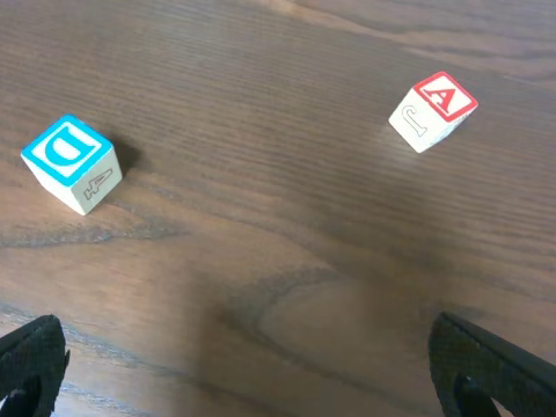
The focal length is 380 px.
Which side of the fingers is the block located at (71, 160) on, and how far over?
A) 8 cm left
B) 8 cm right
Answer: A
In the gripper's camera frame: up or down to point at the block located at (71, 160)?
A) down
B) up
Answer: B
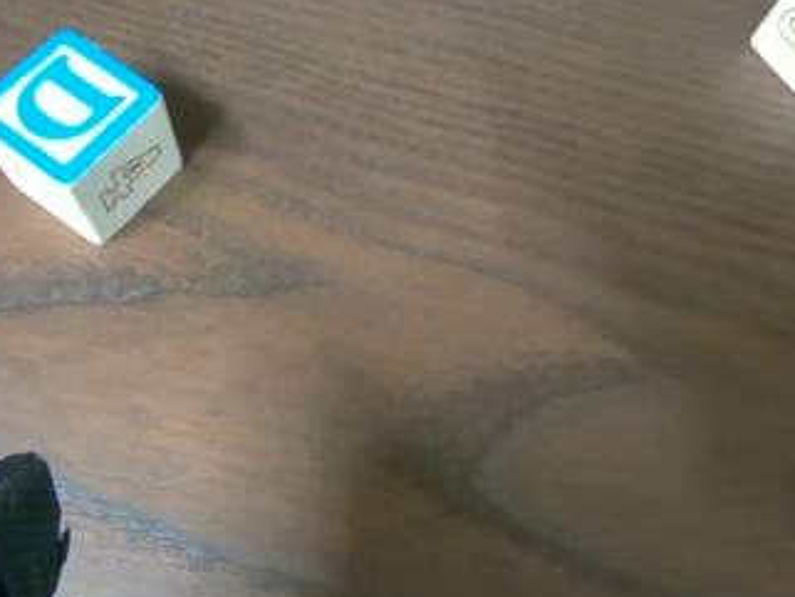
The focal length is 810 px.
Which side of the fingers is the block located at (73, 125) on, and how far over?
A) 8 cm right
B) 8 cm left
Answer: B
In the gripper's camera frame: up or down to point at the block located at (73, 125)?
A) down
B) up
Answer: B
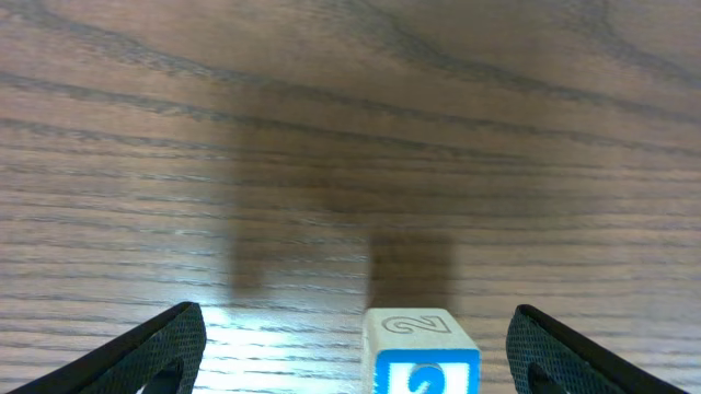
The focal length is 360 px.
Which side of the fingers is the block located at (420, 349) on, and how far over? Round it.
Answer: 2 cm right
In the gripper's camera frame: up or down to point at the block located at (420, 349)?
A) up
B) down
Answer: B
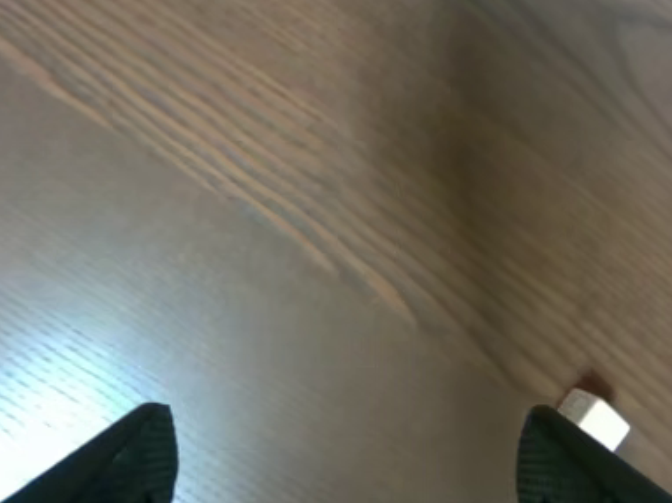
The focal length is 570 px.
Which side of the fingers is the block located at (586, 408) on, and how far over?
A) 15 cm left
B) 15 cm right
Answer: B
